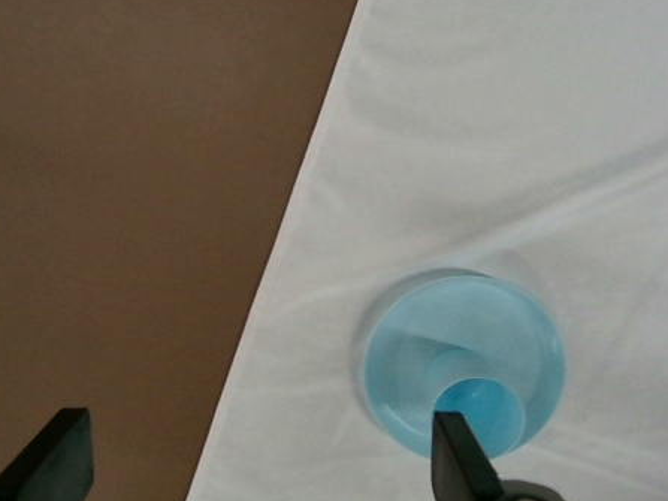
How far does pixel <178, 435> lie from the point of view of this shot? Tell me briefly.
In this image, the depth of pixel <178, 435> is roughly 22.8 inches.
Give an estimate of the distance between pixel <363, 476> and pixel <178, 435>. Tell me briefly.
From pixel <363, 476> to pixel <178, 435> it is 7.4 inches.
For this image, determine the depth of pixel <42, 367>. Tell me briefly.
The estimated depth of pixel <42, 367> from the camera is 22.2 inches.
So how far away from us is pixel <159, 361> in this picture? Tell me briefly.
Seen from the camera, pixel <159, 361> lies at a depth of 22.1 inches.
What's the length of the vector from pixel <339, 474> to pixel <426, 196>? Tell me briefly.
The real-world distance between pixel <339, 474> and pixel <426, 196> is approximately 11.4 inches.
